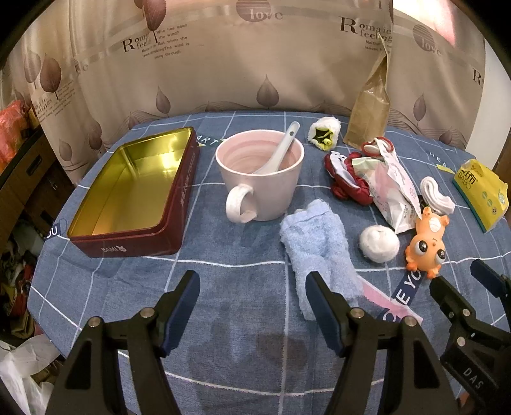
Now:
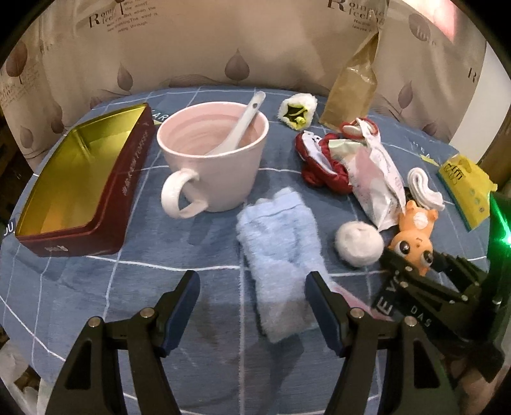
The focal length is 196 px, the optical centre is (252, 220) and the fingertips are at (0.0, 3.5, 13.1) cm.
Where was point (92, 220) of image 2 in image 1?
[159, 224]
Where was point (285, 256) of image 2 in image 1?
[317, 251]
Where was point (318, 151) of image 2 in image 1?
[344, 169]
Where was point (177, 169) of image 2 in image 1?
[235, 185]
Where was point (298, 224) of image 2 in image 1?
[327, 226]
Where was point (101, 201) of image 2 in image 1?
[166, 209]
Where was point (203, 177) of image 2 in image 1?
[256, 191]
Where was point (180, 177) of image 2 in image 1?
[240, 190]
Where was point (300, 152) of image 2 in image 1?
[329, 171]
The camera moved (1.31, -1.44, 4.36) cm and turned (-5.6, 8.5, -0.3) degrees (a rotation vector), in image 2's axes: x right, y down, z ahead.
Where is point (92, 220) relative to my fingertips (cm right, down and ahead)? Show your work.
In image 1: (159, 224)
Lens distortion: too large to triangulate
Estimated depth ≈ 12.5 cm
Right of the camera ≈ -13.4 cm
Down from the camera ≈ 0.0 cm
Offset = (right, down, depth) − fingertips = (-13.4, 0.0, 12.5) − (0.0, 3.5, 13.1) = (-13.4, -3.5, -0.6) cm
Between the fingers? no
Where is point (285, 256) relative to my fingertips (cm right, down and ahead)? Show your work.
In image 1: (317, 251)
Lens distortion: small
With the camera's turn undone = (317, 251) rotated by (5.6, -8.5, 0.3) degrees = (285, 231)
Parallax in y = 231 − 256 = -25 px
Pixels from centre = 231 − 220 = 11 px
Depth = (focal length × move down − pixels from centre × move ahead) / parallax = (196 × (-1.44) − 11 × 4.36) / (-25) = (-282.24 − 47.96) / (-25) = -330.2 / (-25) = 13.2 cm
Right of the camera = (x − centre x) × depth / focal length = (285 − 252) × 13.2 / 196 = 2.2 cm
Down from the camera = (y − centre y) × depth / focal length = (256 − 220) × 13.2 / 196 = 2.4 cm
Offset = (right, down, depth) − fingertips = (2.2, 2.4, 13.2) − (0.0, 3.5, 13.1) = (2.2, -1.1, 0.1) cm
Between the fingers? maybe
